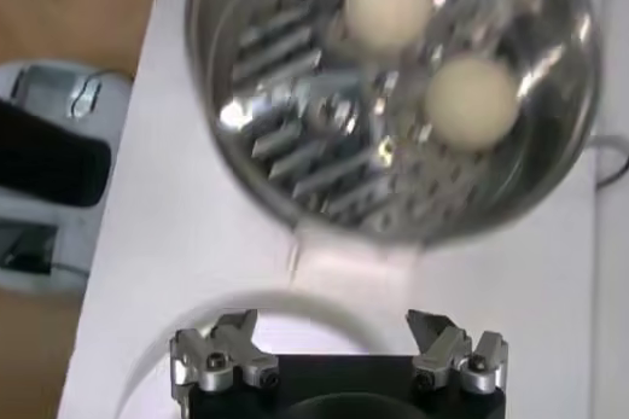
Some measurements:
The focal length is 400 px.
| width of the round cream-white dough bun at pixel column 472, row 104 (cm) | 7.1 |
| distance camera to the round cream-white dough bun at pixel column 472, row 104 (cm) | 30.7 |
